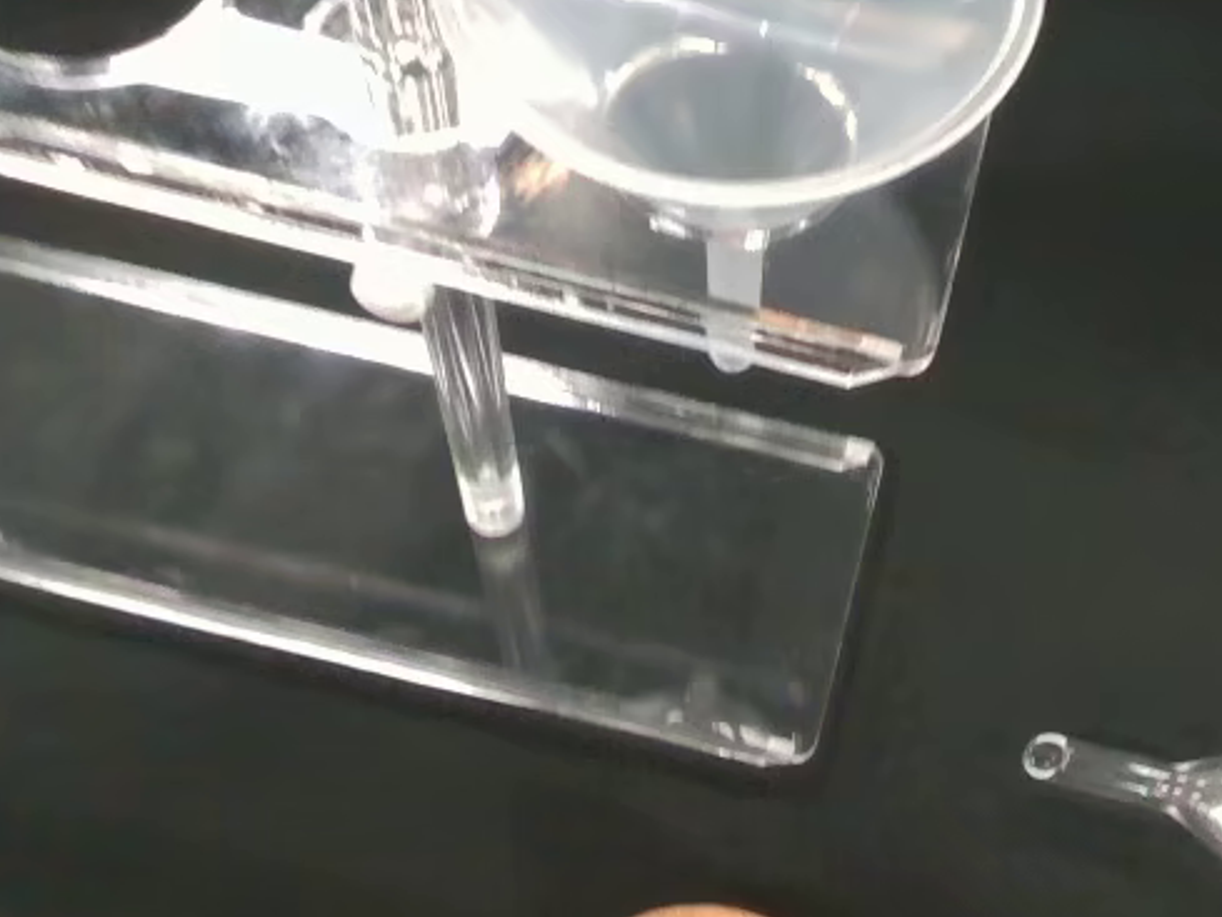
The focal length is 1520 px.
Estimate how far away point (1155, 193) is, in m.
0.491
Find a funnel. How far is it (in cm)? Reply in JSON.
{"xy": [738, 31], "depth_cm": 26.7}
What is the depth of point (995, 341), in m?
0.457
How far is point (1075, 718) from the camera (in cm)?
40.0
